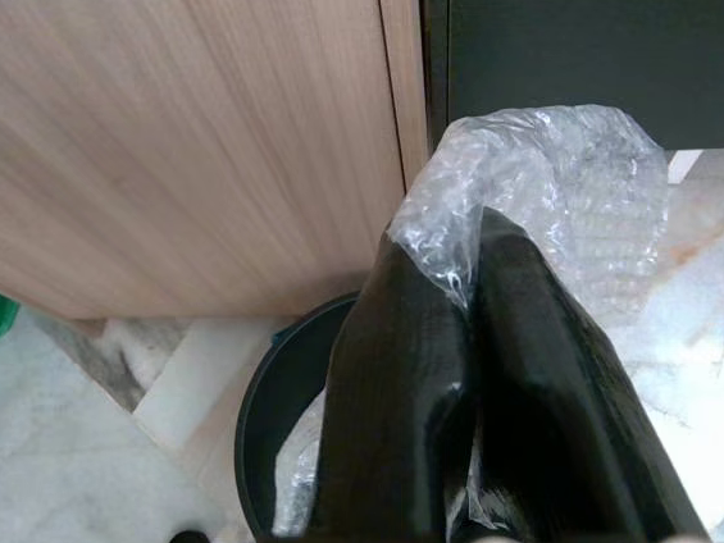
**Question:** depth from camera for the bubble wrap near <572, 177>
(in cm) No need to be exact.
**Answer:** 13 centimetres

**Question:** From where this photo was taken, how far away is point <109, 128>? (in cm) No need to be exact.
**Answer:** 37 centimetres

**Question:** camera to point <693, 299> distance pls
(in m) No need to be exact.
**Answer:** 0.76 metres

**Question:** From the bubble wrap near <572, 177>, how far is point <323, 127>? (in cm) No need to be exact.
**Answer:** 26 centimetres

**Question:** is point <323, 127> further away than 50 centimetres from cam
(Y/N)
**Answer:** N

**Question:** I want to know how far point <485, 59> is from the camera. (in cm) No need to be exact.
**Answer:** 49 centimetres

